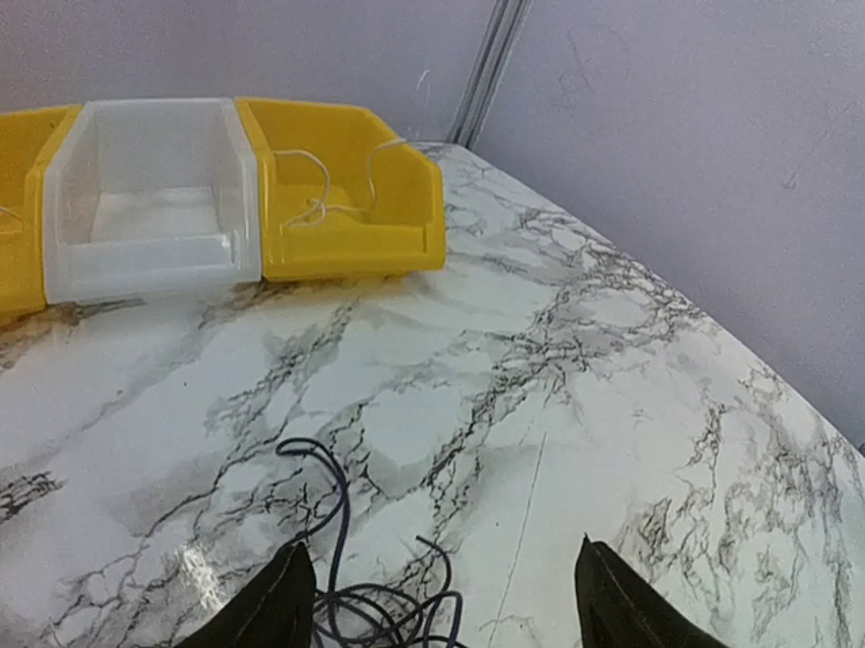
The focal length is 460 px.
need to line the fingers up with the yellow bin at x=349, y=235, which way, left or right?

Left

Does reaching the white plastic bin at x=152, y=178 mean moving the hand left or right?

Left

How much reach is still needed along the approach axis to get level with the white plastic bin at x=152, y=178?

About 26.5 centimetres

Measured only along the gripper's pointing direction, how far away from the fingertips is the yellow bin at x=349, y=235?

About 19.9 centimetres

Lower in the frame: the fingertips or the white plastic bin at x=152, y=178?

The fingertips

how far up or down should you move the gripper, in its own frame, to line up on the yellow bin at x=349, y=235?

3.0 centimetres up

